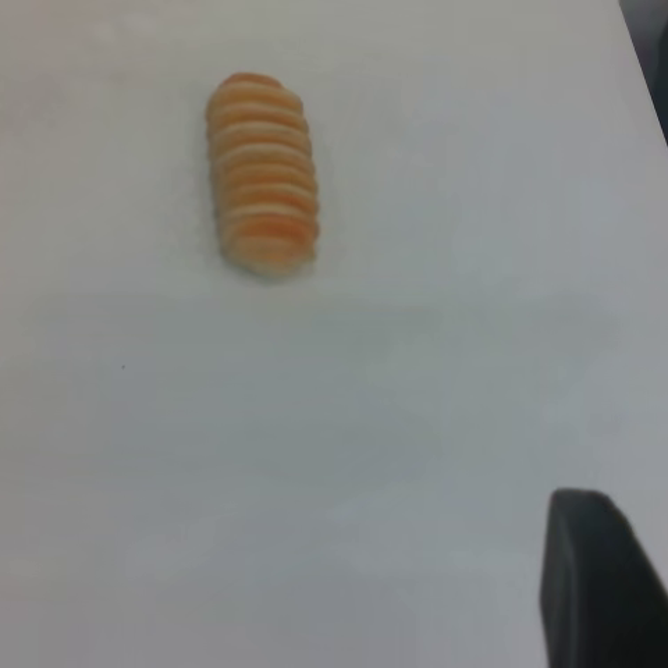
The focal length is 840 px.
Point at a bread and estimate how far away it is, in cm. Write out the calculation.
Pixel: (263, 174)
Edges: (210, 180), (315, 168)
Size in the image = √((315 - 210)² + (180 - 168)²) = 106 px
Actual size ≈ 6.4 cm
Distance = focal length × actual size / size in the image = 840 × 6.4 / 106 = 50.7 cm
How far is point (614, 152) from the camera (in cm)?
58.6
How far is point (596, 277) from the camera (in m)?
0.529
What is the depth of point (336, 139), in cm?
56.9
